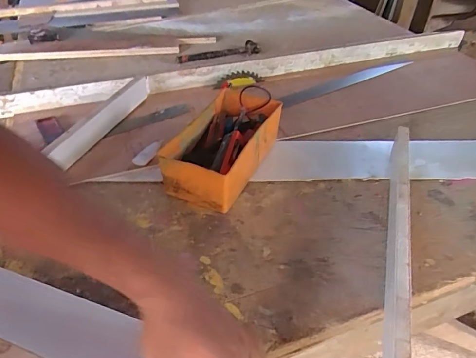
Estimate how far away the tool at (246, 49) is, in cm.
109.5
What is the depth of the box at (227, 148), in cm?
67.3
